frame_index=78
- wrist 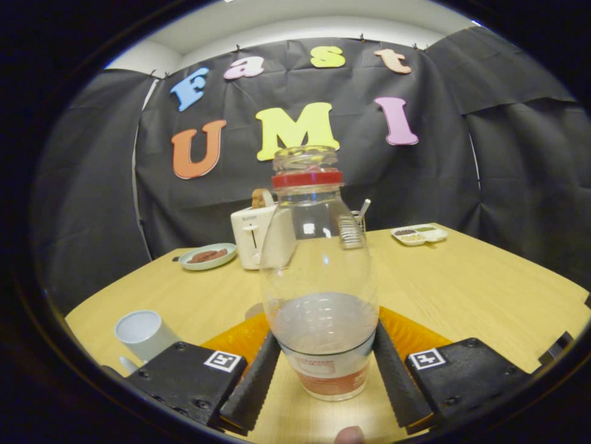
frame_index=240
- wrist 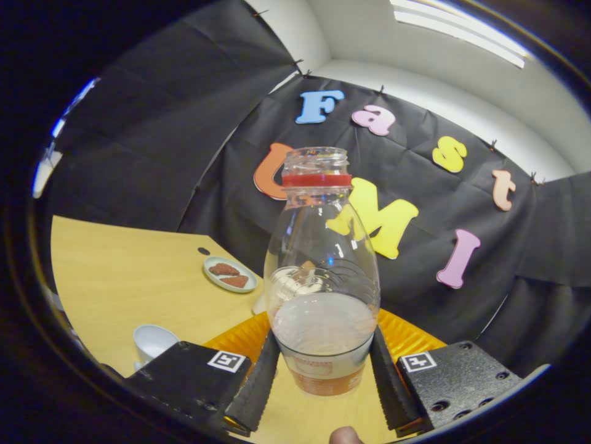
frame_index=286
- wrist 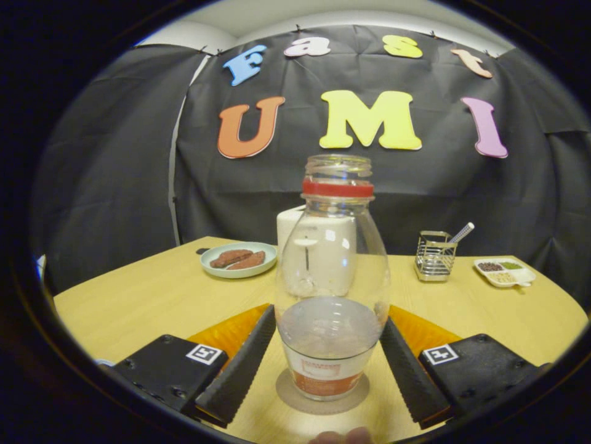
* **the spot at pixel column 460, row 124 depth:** 0.425 metres
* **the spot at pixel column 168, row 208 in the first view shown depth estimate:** 0.899 metres
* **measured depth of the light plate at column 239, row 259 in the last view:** 0.511 metres
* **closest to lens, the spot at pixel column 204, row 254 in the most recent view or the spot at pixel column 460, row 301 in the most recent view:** The spot at pixel column 460, row 301 in the most recent view
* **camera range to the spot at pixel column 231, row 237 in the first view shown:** 0.848 metres
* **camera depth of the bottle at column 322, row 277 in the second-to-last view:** 0.084 metres
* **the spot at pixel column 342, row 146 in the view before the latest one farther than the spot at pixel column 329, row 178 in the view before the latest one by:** 0.870 metres
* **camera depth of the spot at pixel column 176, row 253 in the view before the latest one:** 0.623 metres
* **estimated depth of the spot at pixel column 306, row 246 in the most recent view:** 0.093 metres
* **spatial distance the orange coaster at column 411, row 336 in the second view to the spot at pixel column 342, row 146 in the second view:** 1.033 metres
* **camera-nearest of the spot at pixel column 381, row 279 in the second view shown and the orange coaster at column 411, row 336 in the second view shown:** The orange coaster at column 411, row 336 in the second view shown
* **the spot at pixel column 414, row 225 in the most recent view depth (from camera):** 0.539 metres
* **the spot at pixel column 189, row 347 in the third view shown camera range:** 0.069 metres
